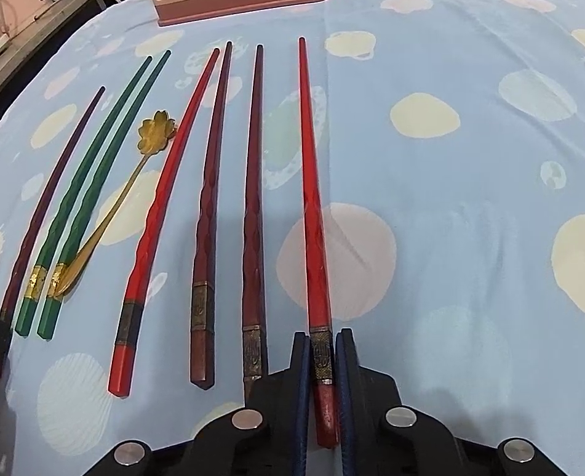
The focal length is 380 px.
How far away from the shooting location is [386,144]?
167mm

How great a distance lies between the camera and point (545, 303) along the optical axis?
0.111m

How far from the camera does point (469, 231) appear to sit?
0.440ft

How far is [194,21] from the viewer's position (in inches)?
12.56

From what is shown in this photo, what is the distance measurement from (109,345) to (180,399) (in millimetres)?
44

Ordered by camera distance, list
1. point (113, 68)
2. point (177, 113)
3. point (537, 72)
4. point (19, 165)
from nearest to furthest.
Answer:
1. point (537, 72)
2. point (177, 113)
3. point (19, 165)
4. point (113, 68)

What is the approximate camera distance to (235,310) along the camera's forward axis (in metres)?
0.141

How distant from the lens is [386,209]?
0.149 metres

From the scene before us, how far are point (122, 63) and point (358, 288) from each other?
1.010 feet

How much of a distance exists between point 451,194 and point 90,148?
22.3 centimetres

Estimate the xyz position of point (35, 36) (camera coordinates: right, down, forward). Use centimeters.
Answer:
(-40.5, -31.2, 42.9)

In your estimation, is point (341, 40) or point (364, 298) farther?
point (341, 40)

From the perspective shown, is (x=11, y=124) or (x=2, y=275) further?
(x=11, y=124)

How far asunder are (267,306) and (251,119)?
108 mm

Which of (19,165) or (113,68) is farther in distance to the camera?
(113,68)

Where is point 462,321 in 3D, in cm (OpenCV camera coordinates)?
(5.7, 2.8, 11.7)

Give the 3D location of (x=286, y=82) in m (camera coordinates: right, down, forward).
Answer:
(-0.004, -0.092, 0.214)

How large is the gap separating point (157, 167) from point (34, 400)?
0.139 metres

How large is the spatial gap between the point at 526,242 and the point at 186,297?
5.34 inches

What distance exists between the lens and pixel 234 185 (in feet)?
0.580

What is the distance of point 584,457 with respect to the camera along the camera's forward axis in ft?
0.260

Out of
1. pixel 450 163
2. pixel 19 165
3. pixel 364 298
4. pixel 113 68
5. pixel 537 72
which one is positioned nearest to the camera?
pixel 364 298

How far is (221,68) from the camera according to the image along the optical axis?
9.43 inches
